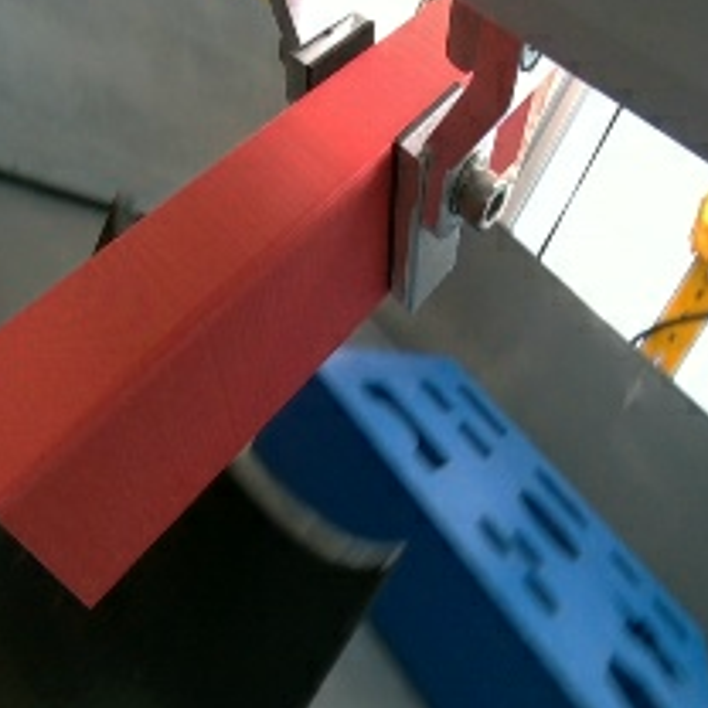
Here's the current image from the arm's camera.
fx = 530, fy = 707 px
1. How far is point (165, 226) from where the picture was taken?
Close to 4.1 inches.
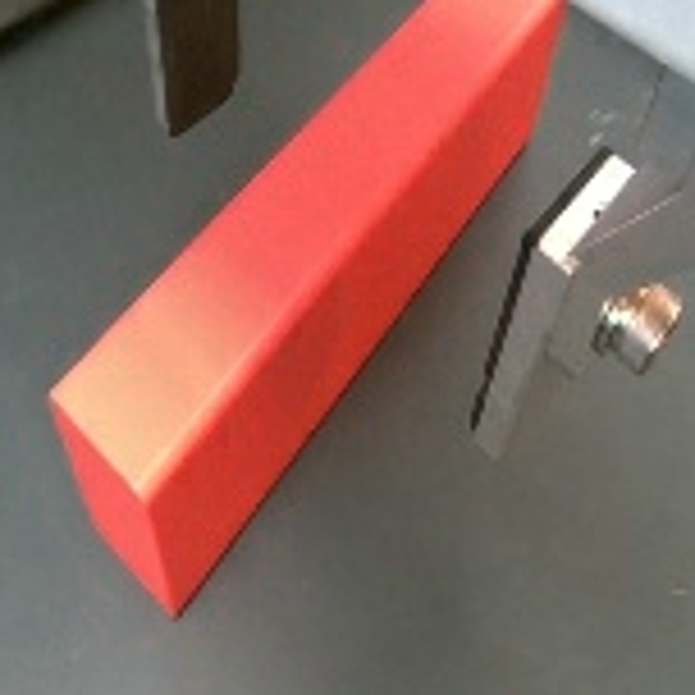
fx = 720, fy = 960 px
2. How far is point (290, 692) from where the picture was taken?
Close to 5.5 inches.
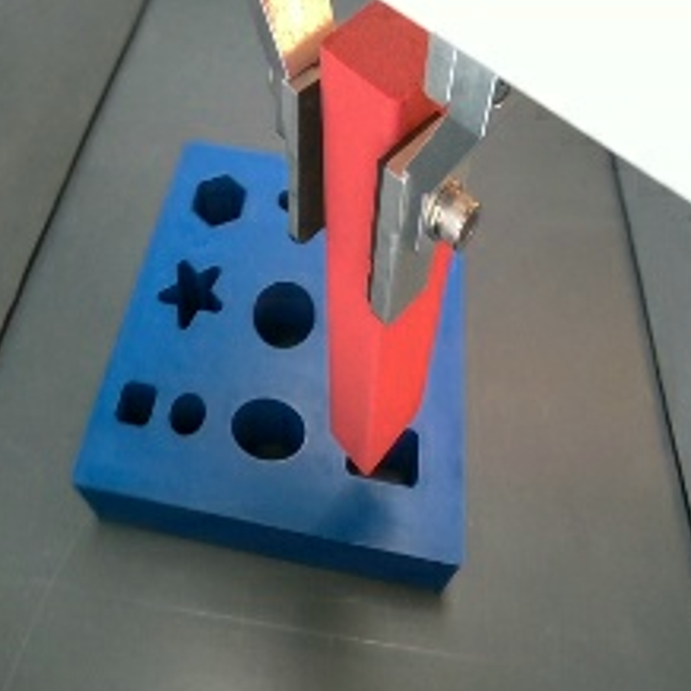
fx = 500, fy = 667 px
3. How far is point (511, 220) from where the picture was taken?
Close to 18.3 inches.
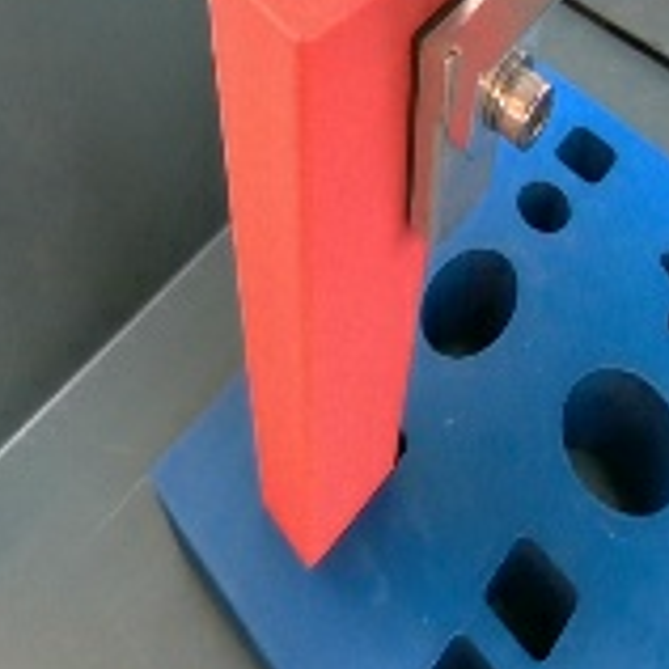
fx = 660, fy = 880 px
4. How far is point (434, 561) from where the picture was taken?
Close to 8.3 inches.
